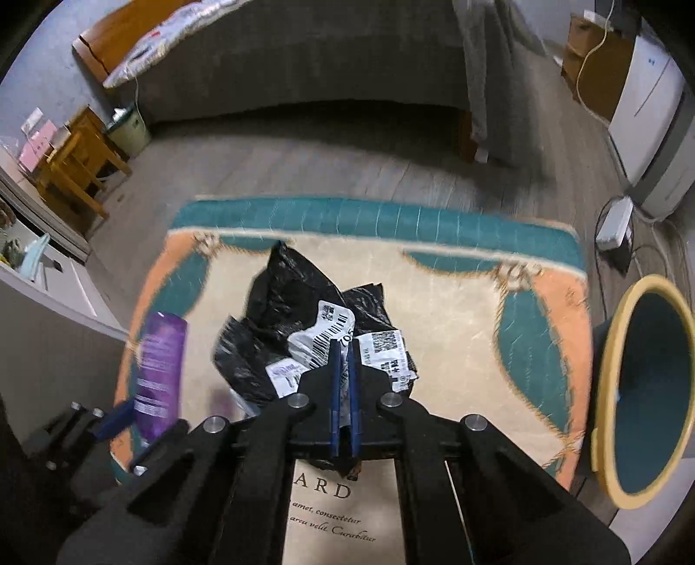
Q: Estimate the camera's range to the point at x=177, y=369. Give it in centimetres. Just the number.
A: 14.0
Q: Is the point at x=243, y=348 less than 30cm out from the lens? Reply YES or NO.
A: YES.
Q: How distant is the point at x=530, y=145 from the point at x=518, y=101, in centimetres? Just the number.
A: 27.4
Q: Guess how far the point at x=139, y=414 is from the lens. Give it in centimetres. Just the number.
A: 11.5
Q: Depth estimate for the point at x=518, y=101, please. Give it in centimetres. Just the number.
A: 36.9
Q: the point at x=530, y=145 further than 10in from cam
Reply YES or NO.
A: YES.
